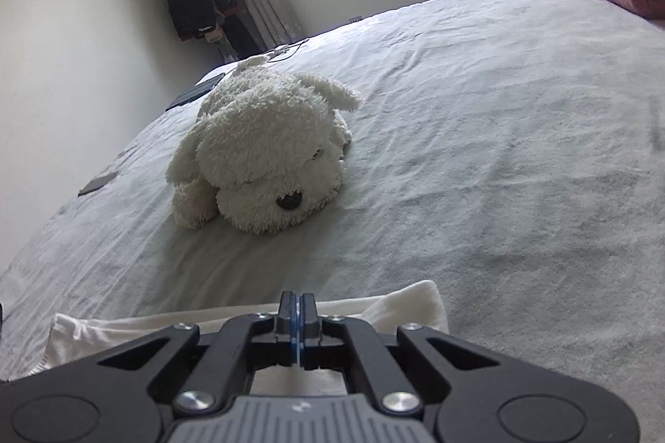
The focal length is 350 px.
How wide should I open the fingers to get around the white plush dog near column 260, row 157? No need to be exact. 5 inches.
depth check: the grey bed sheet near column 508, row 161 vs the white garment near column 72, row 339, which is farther The white garment.
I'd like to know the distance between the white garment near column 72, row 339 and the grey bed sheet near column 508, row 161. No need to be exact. 16 inches.
